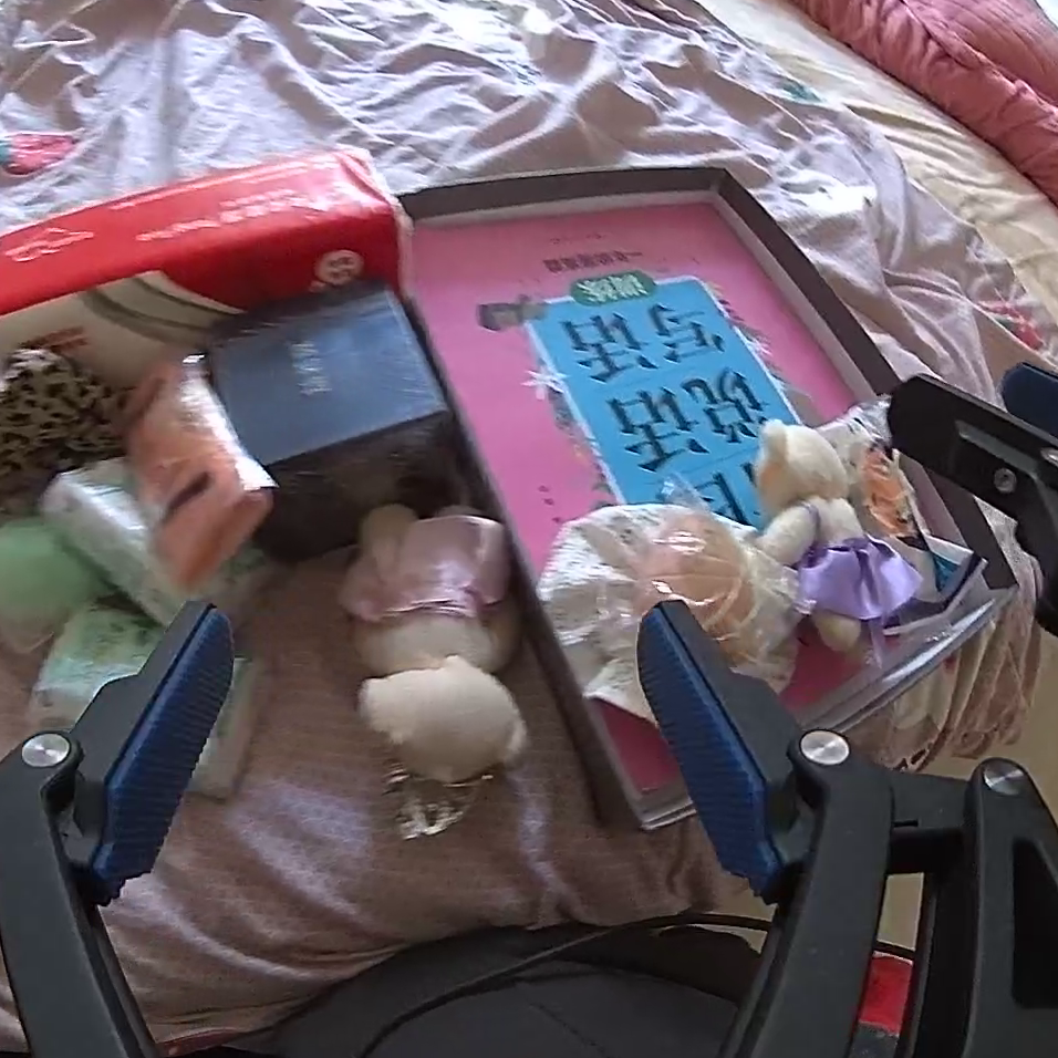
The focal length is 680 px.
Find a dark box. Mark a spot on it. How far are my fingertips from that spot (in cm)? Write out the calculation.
Where the fingertips would meet: at (439, 610), depth ≈ 13.1 cm
Dark box: at (327, 390), depth ≈ 23.3 cm
Ahead = object depth - fingertip depth = 23.3 - 13.1 = 10.2 cm
Right of the fingertips ≈ -3.9 cm
Down from the fingertips ≈ -5.0 cm
Distance = sqrt(ahead^2 + right^2 + down^2) = sqrt(10.2^2 + (-3.9)^2 + (-5.0)^2) = 12.0 cm
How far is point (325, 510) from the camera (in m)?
0.24
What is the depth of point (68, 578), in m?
0.22
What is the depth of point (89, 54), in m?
0.47
